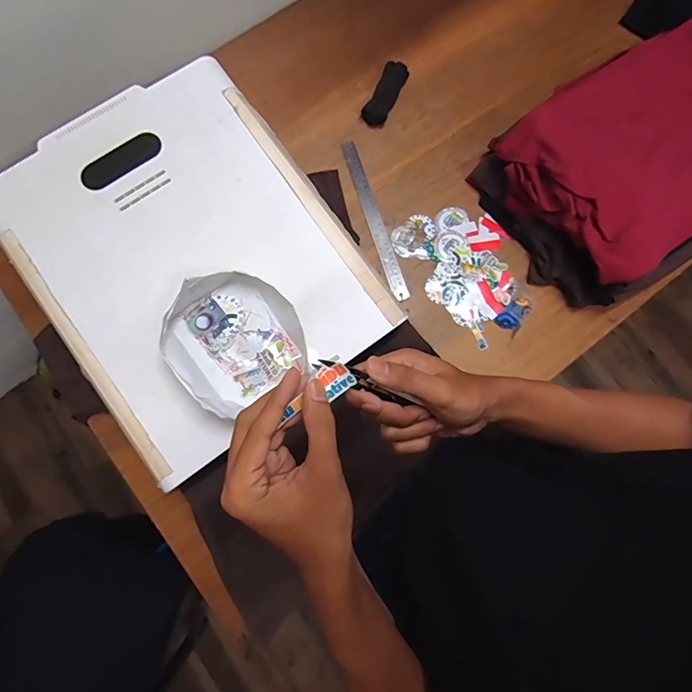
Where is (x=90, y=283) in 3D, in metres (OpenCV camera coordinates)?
(-0.343, -0.084, 0.566)

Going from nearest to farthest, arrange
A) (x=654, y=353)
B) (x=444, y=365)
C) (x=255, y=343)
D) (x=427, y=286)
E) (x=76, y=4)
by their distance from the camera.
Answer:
(x=444, y=365)
(x=255, y=343)
(x=427, y=286)
(x=76, y=4)
(x=654, y=353)

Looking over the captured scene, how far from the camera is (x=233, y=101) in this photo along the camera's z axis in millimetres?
620

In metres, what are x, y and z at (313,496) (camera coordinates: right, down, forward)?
(-0.022, 0.100, 0.279)

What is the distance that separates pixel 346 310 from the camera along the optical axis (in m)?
0.579

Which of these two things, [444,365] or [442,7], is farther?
[442,7]

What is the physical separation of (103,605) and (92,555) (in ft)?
0.386

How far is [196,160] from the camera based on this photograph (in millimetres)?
604

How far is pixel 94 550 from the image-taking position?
104.6 cm

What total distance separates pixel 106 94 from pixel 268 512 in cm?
117.8

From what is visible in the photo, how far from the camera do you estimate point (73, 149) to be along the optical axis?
0.596 metres

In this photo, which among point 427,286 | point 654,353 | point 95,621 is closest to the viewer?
point 427,286

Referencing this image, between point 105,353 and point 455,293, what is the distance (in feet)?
1.860

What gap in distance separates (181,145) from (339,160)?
0.980ft

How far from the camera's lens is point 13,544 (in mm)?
1433

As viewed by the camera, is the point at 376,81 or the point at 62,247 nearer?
the point at 62,247

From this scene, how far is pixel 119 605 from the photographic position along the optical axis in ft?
3.404

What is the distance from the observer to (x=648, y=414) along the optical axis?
38.4cm

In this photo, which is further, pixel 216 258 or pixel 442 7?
pixel 442 7

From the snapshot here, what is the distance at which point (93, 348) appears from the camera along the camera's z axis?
56.0 cm

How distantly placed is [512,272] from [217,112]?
560mm

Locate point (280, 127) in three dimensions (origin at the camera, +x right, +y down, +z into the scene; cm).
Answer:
(-12.6, -42.0, 80.8)

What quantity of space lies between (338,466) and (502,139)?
688 mm
